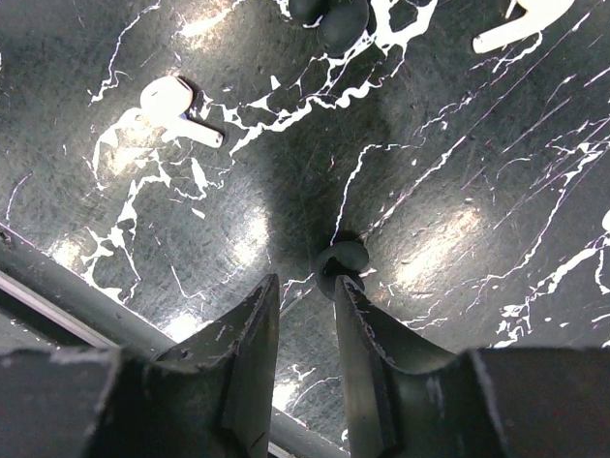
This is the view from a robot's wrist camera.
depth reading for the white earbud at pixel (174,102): 5 inches
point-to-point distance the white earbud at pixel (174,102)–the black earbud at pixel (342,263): 4 inches
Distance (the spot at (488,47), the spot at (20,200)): 8 inches
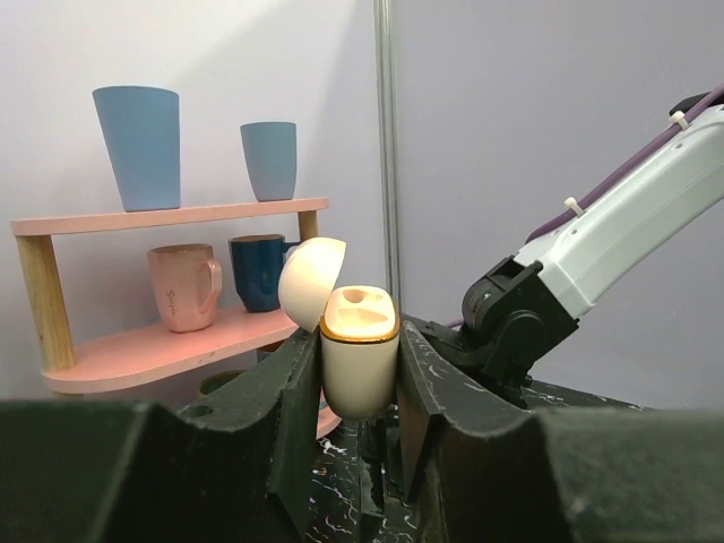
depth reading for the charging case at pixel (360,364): 5 inches
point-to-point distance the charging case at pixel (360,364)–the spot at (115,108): 18 inches
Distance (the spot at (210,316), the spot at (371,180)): 22 inches
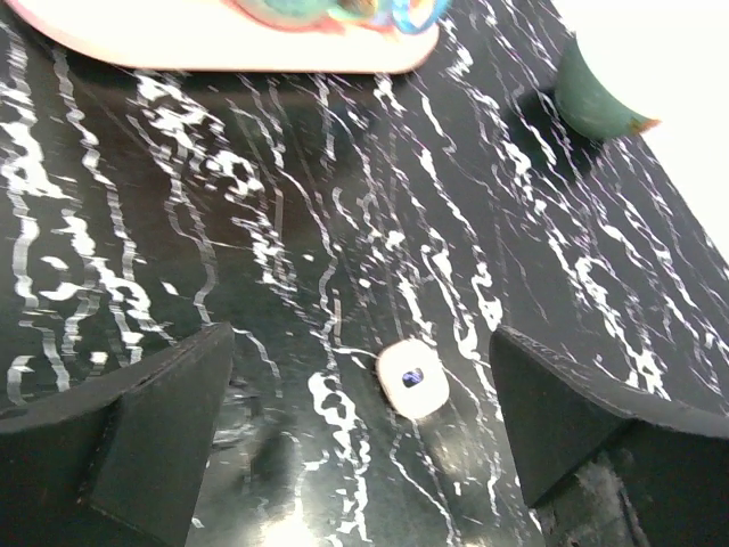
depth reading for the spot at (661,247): 21 inches
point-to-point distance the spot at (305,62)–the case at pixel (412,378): 11 inches
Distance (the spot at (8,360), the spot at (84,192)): 5 inches
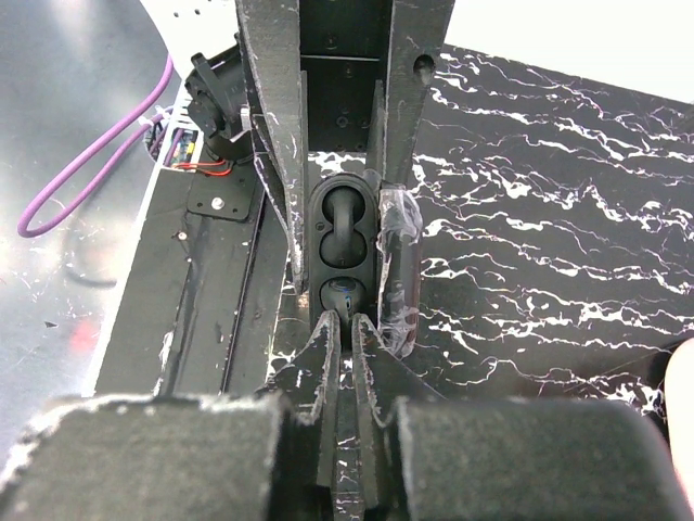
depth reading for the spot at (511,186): 23 inches
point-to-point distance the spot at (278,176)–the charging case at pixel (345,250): 2 inches
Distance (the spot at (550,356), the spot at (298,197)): 18 inches
